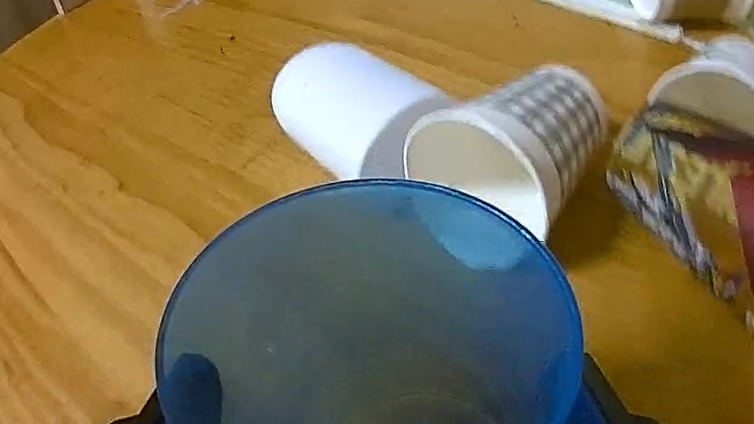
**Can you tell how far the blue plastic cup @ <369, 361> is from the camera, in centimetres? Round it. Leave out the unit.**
14

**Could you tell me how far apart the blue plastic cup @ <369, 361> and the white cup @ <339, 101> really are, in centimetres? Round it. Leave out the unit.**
15

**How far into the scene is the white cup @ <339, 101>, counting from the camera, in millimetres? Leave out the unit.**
257

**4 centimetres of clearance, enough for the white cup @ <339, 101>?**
no

